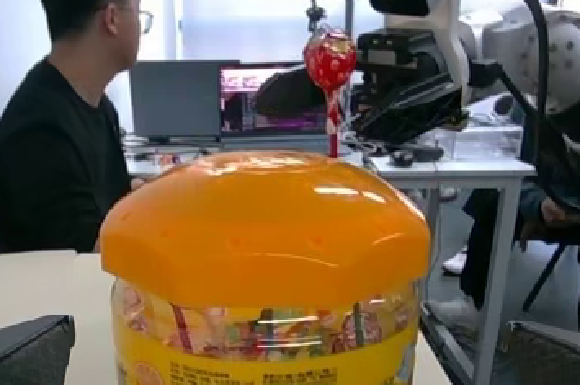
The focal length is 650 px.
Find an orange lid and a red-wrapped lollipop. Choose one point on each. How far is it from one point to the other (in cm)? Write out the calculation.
Orange lid: pixel (249, 227), depth ≈ 22.3 cm
Red-wrapped lollipop: pixel (329, 53), depth ≈ 33.0 cm
Gap across the image ≈ 10.7 cm
Depth gap = 33.0 − 22.3 = 10.7 cm
Distance = √(gap across the image² + depth gap²) = √(10.7² + 10.7²) = 15.1 cm
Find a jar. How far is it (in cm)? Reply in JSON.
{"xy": [268, 268], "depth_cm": 22.1}
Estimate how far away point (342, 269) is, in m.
0.221
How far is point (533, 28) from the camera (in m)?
0.399
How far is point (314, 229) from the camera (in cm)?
22.1
